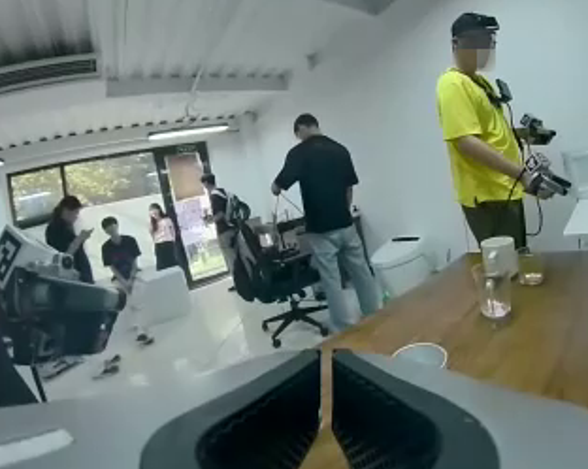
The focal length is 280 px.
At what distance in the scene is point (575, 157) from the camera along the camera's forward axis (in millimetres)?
945

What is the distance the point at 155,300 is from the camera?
3.393m

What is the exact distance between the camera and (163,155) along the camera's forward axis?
484.3 centimetres

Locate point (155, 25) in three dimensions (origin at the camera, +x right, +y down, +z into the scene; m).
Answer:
(-1.315, -1.862, 2.075)

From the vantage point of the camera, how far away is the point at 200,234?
16.949 feet

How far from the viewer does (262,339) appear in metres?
2.385

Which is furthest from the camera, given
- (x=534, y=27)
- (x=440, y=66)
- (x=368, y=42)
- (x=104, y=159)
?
(x=104, y=159)

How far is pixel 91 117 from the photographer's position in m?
3.533

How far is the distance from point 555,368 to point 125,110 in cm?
488.9

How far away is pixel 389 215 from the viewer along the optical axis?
2856 mm

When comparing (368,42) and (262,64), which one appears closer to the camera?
(368,42)

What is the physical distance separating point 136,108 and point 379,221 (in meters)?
3.786

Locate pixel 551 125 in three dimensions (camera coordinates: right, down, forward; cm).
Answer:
(168.3, -69.9, 132.9)

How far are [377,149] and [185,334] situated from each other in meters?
2.812

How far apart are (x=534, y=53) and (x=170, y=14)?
9.530 feet

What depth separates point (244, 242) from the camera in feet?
7.393

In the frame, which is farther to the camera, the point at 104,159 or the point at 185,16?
the point at 104,159

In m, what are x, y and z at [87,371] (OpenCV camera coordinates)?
(-1.935, 1.297, 2.256)

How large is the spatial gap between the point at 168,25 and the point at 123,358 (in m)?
3.174

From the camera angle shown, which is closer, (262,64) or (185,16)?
(185,16)

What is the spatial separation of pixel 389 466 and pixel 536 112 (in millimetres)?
2248

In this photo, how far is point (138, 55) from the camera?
8.064 ft

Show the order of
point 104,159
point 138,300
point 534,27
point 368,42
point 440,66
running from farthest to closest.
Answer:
point 104,159 → point 138,300 → point 368,42 → point 440,66 → point 534,27
